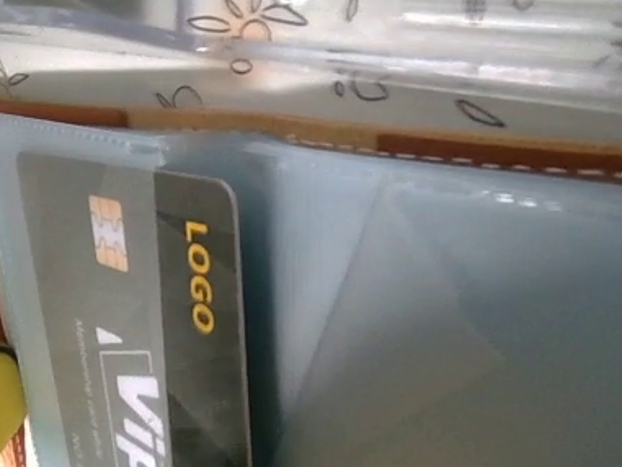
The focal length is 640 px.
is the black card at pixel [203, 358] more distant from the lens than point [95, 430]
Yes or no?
No.
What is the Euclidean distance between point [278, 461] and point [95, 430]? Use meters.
0.043 m.
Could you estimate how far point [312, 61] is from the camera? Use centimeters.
8.4 cm.
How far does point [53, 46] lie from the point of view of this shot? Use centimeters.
11.1 cm.
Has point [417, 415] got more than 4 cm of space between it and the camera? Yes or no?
Yes.
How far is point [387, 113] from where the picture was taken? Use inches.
3.1 in.
